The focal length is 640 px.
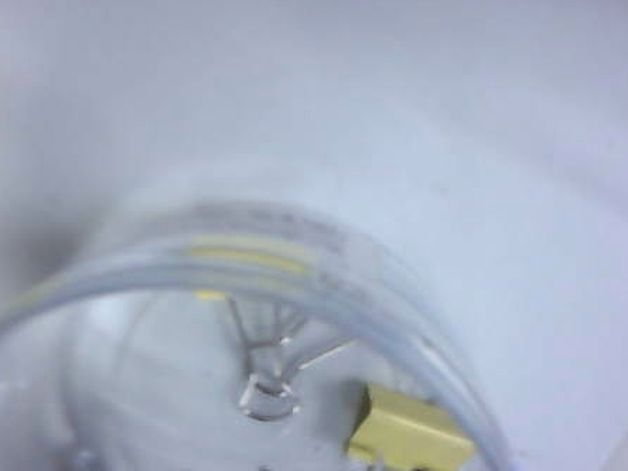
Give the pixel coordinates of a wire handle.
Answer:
(269,384)

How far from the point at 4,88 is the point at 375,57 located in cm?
8.5

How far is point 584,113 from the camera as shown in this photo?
13.8 cm

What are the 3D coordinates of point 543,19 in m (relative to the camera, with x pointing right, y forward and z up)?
(0.048, 0.135, 0.045)

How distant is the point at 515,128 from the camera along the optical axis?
0.139m

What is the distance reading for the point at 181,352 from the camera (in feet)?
0.501

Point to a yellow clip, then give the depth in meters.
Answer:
[406,436], 0.148 meters

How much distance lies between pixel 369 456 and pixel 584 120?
0.089 metres

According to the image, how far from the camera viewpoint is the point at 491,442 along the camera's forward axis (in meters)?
0.150

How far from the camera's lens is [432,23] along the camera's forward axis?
137 mm

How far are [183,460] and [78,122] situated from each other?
0.278 feet

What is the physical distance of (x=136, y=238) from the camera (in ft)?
0.491

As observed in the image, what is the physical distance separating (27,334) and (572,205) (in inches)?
5.06

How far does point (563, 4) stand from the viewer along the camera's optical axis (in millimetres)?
135

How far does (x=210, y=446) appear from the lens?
15.6cm

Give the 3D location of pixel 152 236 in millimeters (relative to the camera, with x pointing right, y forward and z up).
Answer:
(-38, 149, 0)
